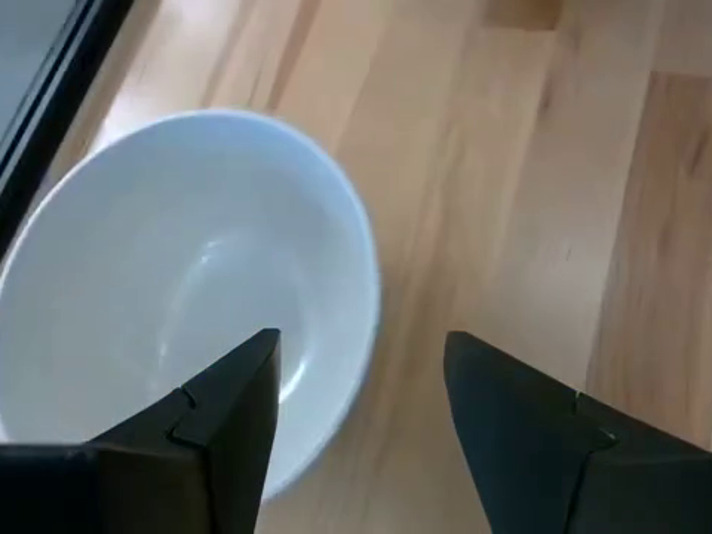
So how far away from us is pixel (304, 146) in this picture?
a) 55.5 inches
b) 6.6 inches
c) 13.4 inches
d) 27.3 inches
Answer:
b
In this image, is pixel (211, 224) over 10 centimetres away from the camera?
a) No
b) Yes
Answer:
b
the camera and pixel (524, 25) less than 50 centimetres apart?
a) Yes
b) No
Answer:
a
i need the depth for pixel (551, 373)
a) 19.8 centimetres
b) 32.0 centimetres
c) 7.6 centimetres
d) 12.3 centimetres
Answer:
a
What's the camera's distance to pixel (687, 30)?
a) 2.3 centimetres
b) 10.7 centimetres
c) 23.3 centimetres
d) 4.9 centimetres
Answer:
c
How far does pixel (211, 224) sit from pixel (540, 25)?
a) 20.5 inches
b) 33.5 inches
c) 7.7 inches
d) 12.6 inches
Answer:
c
